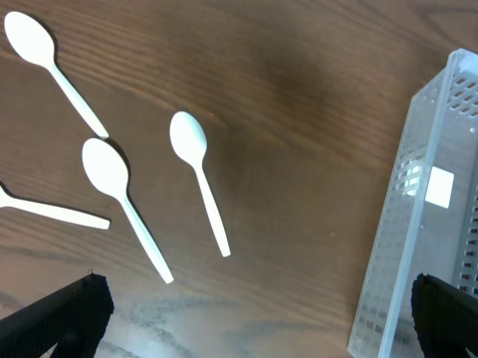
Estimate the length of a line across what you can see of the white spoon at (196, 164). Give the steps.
Real span ≈ 16.8 cm
Opposite edges: (179, 112), (226, 255)
Apparent span = √((226 − 179)² + (255 − 112)²) = 151 px
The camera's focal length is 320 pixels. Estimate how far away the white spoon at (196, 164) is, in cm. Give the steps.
Depth = focal length × real span ÷ apparent span = 320 × 16.8 ÷ 151 = 35.6 cm
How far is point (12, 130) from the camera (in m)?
0.34
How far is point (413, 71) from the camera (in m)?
0.42
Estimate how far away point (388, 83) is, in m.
0.41
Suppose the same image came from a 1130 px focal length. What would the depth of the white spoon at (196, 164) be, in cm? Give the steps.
Depth = focal length × real span ÷ apparent span = 1130 × 16.8 ÷ 151 = 125.7 cm
